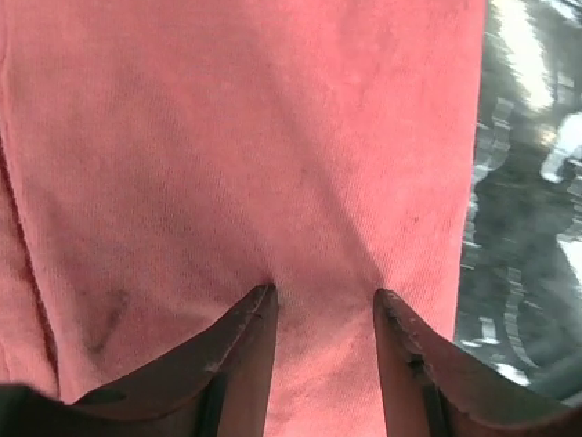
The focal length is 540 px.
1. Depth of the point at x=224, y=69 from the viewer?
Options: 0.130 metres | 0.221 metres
0.130 metres
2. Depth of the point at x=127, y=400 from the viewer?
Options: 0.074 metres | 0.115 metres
0.074 metres
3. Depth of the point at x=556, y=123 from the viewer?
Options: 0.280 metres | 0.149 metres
0.149 metres
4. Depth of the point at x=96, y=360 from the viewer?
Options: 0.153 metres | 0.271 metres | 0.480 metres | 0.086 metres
0.153 metres
